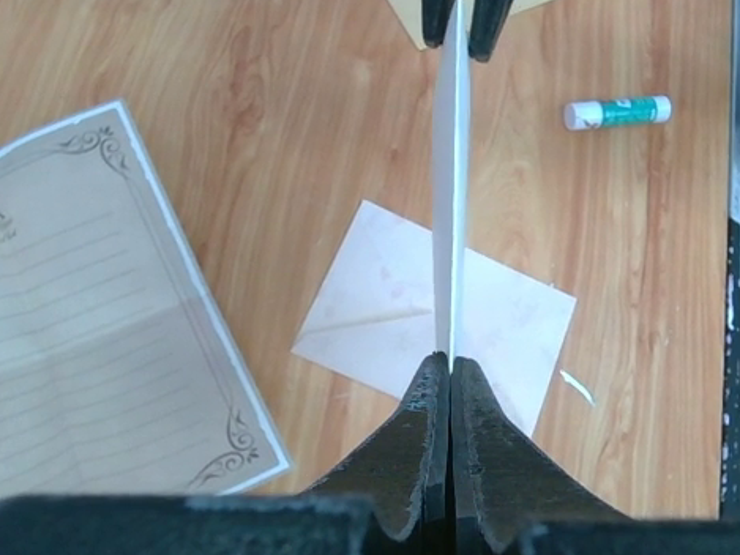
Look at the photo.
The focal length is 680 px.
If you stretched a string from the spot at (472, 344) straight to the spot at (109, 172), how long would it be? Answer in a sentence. Going straight from the spot at (472, 344) to the spot at (109, 172) covers 245 millimetres.
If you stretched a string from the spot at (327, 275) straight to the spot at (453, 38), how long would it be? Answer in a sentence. Going straight from the spot at (327, 275) to the spot at (453, 38) covers 279 millimetres.
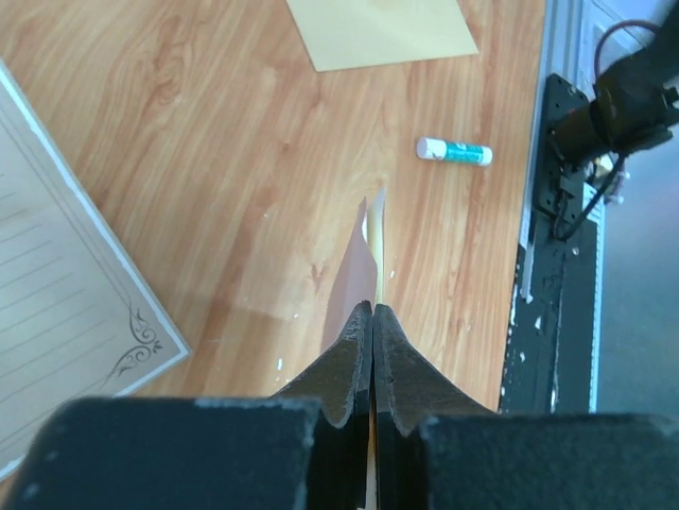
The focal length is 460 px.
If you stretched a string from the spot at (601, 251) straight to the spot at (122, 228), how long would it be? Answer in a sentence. Going straight from the spot at (601, 251) to the spot at (122, 228) covers 505 millimetres.
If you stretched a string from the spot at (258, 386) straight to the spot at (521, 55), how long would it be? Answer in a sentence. Going straight from the spot at (258, 386) to the spot at (521, 55) covers 500 millimetres.
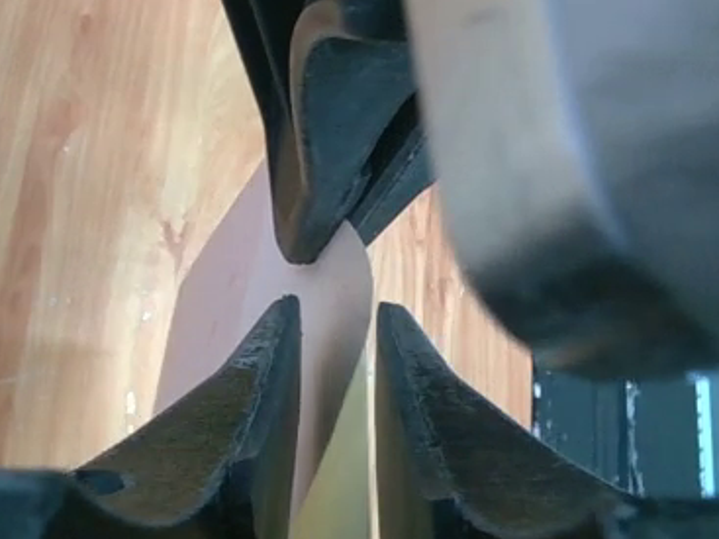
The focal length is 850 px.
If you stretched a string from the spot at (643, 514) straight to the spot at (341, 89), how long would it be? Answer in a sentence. Going straight from the spot at (643, 514) to the spot at (341, 89) covers 85 millimetres.
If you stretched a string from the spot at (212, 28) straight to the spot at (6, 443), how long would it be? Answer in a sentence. Going straight from the spot at (212, 28) to the spot at (6, 443) covers 218 millimetres.
